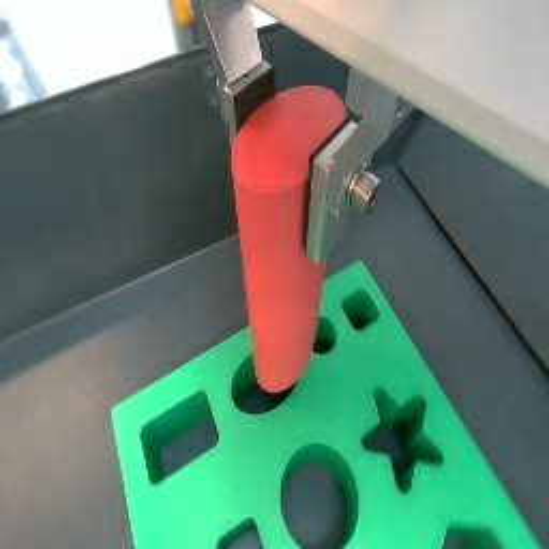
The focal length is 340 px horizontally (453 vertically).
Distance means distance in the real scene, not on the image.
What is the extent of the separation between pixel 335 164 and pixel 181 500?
0.660ft

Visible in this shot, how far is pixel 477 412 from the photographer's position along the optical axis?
294 mm

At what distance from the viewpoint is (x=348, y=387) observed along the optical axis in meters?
0.256

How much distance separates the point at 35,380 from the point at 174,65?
0.838 feet

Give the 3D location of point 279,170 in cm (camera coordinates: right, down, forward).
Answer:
(0.4, -2.7, 11.5)

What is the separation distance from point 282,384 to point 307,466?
0.309ft

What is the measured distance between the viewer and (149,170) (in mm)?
310

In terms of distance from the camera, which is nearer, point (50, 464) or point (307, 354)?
point (307, 354)

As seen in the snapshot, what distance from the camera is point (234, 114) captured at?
0.412ft

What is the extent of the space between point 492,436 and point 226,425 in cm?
22.8

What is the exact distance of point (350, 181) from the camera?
0.357ft

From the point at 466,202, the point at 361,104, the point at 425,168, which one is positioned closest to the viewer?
the point at 361,104

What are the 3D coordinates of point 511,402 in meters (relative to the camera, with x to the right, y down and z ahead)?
(0.218, 0.086, 0.297)

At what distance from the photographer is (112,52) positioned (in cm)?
32.2

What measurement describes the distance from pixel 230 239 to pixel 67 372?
19.2cm

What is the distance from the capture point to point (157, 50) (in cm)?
32.3

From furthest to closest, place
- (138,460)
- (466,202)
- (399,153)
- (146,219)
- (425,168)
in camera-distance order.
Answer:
(399,153) > (425,168) > (466,202) > (146,219) > (138,460)

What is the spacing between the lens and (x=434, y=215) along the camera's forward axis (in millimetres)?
386

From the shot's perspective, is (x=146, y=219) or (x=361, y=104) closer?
(x=361, y=104)

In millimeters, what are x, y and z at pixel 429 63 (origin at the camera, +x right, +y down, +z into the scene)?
(33, -32, 67)

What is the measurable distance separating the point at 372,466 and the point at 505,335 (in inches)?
7.61

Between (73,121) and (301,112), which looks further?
(73,121)

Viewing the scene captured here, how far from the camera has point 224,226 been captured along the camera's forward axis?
0.376 meters
